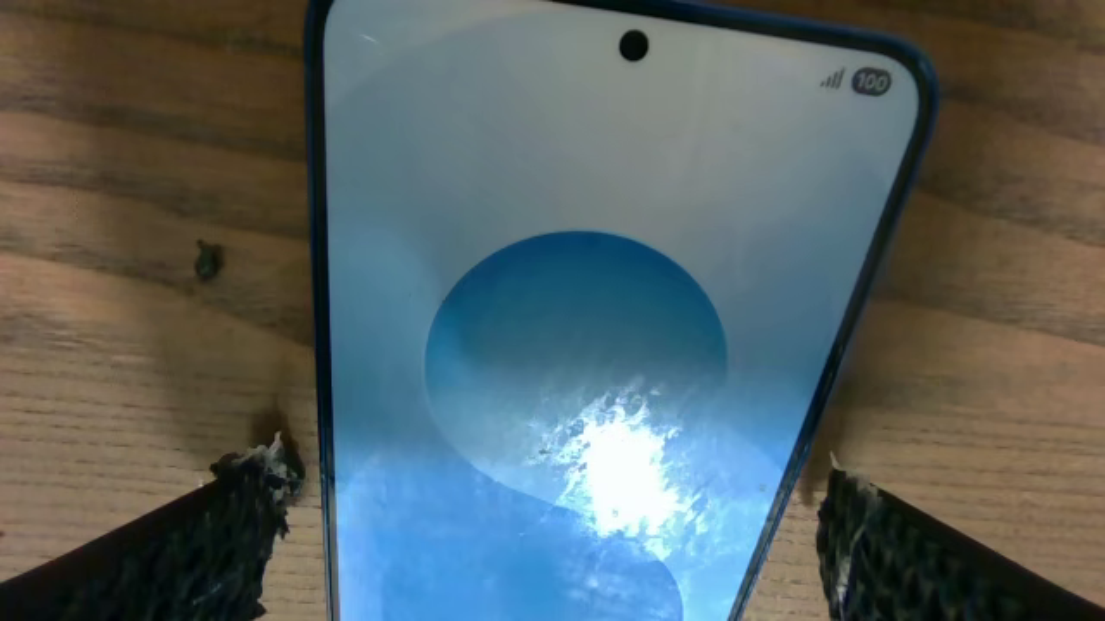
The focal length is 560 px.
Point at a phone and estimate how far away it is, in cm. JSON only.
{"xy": [612, 169], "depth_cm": 7.4}
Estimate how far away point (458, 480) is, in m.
0.094
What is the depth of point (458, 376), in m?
0.086
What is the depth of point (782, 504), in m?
0.096
